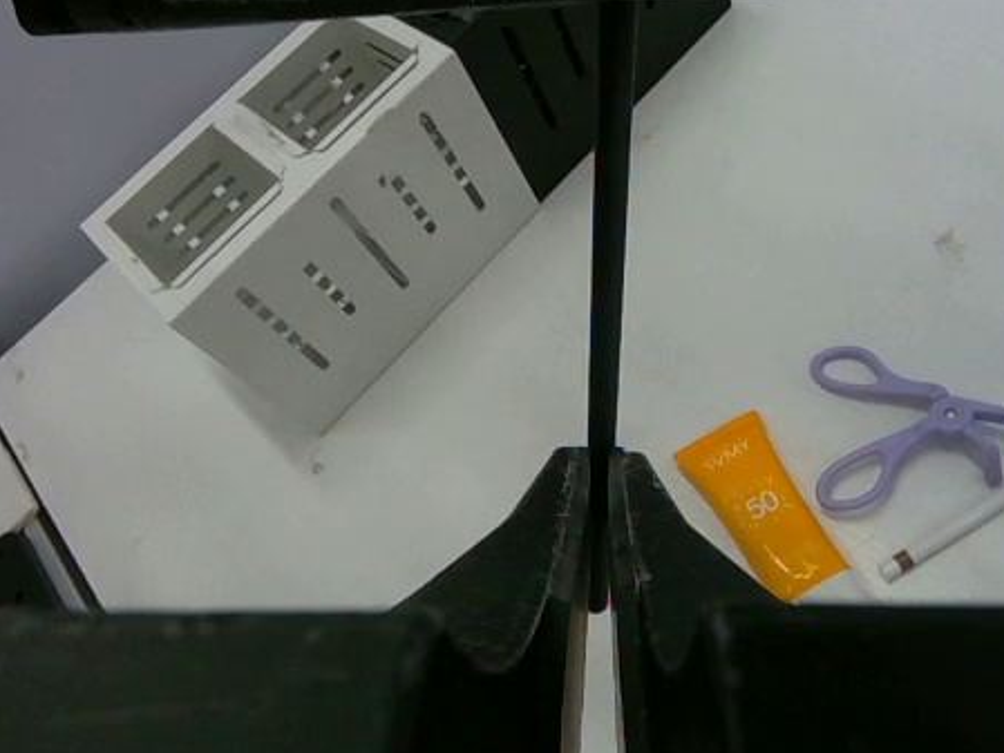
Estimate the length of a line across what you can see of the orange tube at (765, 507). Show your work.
Actual size: about 3.5 cm
Endpoints: (727, 531), (796, 489)
Size in the image = sqrt((796 - 727)^2 + (531 - 489)^2) = 81 px
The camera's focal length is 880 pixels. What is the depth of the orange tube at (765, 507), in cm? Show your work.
Depth = focal length * actual size / size in the image = 880 * 3.5 / 81 = 38.0 cm
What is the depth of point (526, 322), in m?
0.495
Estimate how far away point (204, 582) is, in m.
0.473
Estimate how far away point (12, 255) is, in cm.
63.1
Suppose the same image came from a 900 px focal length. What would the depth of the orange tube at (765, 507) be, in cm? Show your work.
Depth = focal length * actual size / size in the image = 900 * 3.5 / 81 = 38.9 cm
